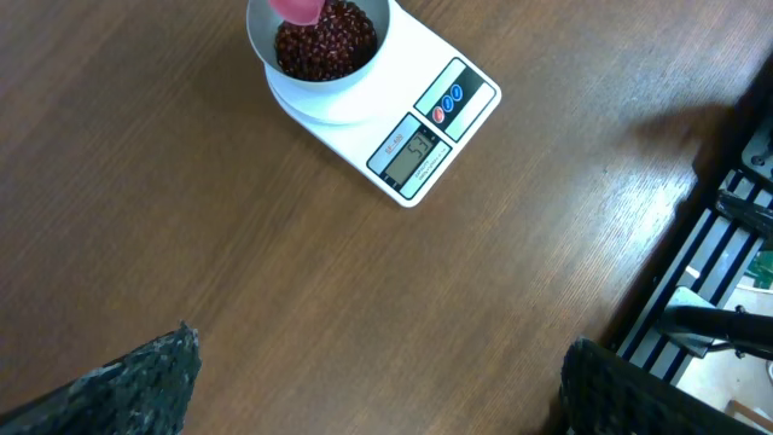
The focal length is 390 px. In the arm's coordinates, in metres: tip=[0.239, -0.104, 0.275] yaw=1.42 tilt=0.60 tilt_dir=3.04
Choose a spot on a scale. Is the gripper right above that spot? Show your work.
Scale: pixel (399, 122)
Where the gripper would land: (394, 294)
Error right in the image: about 0.003 m
Error up in the image: about 0.163 m
Image right, in the arm's axes = (cos(yaw), sin(yaw)) = (cos(1.42), sin(1.42)) = (0.150, 0.989)
Image up, in the arm's axes = (-sin(yaw), cos(yaw)) = (-0.989, 0.150)
Move = error right * image right + error up * image up = 0.003 * (0.150, 0.989) + 0.163 * (-0.989, 0.150) = (-0.161, 0.027) m
New position = tip + move = (0.239, -0.104) + (-0.161, 0.027) = (0.078, -0.077) m
Distance to move = sqrt((-0.161)^2 + 0.027^2) = 0.163 m
Lined up (within 0.02 m)? 0.163 >= 0.02, so no
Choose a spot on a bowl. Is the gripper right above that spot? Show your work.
Bowl: pixel (263, 19)
Where the gripper would land: (394, 294)
Error right in the image: about -0.116 m
Error up in the image: about 0.238 m
Image right, in the arm's axes = (cos(yaw), sin(yaw)) = (cos(1.42), sin(1.42)) = (0.150, 0.989)
Image up, in the arm's axes = (-sin(yaw), cos(yaw)) = (-0.989, 0.150)
Move = error right * image right + error up * image up = -0.116 * (0.150, 0.989) + 0.238 * (-0.989, 0.150) = (-0.253, -0.079) m
New position = tip + move = (0.239, -0.104) + (-0.253, -0.079) = (-0.014, -0.183) m
Distance to move = sqrt((-0.253)^2 + (-0.079)^2) = 0.265 m
Lined up (within 0.02 m)? 0.265 >= 0.02, so no
